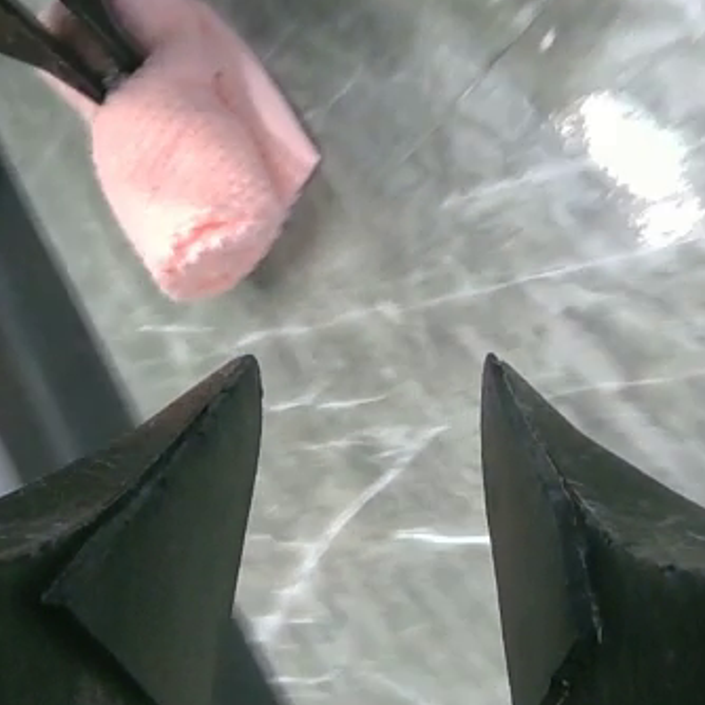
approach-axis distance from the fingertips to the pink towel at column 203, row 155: 5.2 in.
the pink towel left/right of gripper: Left.
